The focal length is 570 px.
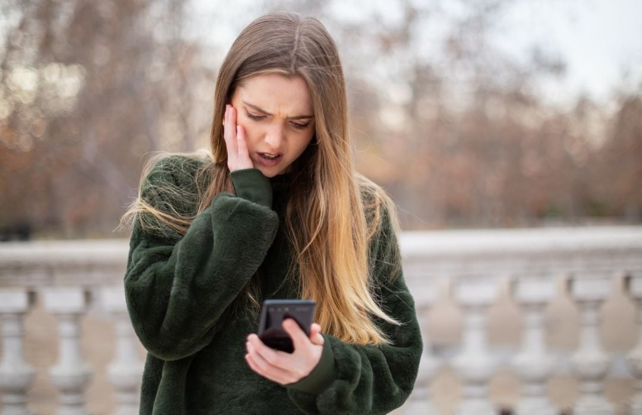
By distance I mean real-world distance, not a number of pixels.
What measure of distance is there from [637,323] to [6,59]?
757cm

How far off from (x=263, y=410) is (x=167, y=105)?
8643 mm

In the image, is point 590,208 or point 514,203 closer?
point 514,203

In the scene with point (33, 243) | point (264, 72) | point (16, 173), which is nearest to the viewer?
point (264, 72)

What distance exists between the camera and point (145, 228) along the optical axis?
5.16 feet

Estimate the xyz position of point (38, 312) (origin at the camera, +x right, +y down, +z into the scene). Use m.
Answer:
(-1.74, 0.64, 3.50)

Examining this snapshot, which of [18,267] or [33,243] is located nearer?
[18,267]

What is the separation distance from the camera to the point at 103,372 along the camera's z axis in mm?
4051

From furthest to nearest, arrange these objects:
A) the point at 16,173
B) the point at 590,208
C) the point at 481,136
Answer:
the point at 590,208 → the point at 481,136 → the point at 16,173

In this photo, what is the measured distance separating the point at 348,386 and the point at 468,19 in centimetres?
1230

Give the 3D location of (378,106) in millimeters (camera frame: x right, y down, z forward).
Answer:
(1494, -2616, 14844)

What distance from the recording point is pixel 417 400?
2.79m

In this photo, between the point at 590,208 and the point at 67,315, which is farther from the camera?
the point at 590,208

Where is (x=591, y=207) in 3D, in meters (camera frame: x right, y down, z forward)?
(14.14, 0.00, 29.77)

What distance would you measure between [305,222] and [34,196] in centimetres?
1028

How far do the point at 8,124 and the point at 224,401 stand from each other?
22.9 ft

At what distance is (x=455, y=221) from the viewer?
901 inches

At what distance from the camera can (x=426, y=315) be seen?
2883mm

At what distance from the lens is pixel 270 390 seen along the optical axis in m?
1.63

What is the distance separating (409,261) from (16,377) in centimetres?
188

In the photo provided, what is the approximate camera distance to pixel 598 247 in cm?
282

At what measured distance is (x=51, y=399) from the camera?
10.5 ft

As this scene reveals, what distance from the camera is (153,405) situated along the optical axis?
1617 mm
